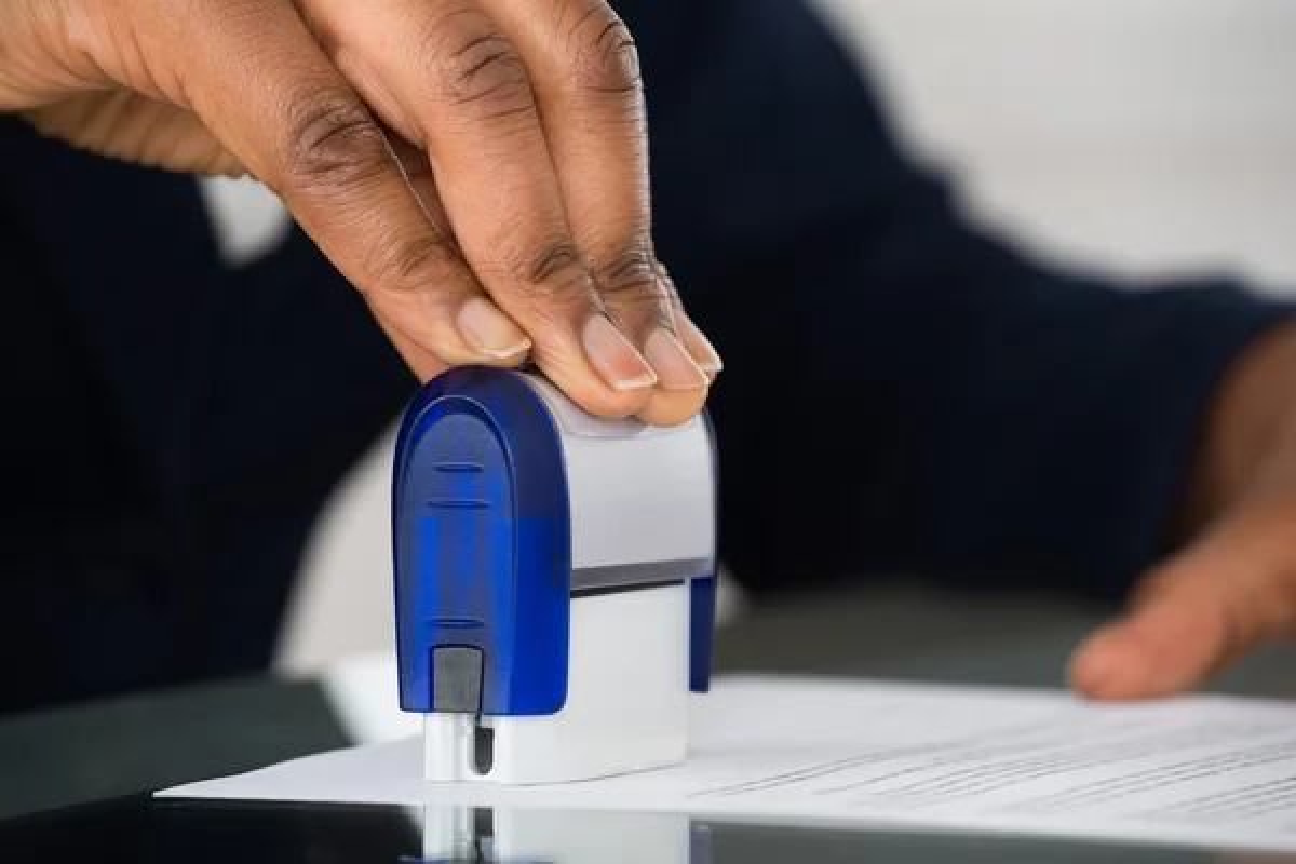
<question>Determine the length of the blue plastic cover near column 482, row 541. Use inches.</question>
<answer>2.5 in</answer>
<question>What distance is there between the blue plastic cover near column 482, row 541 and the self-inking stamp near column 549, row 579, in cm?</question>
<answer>1.4 cm</answer>
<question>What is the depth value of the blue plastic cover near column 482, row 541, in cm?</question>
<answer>56.2 cm</answer>
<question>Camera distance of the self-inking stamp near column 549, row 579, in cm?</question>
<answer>56.3 cm</answer>
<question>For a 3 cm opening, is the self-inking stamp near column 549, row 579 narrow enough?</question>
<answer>no</answer>
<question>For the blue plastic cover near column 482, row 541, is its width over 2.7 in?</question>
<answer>no</answer>
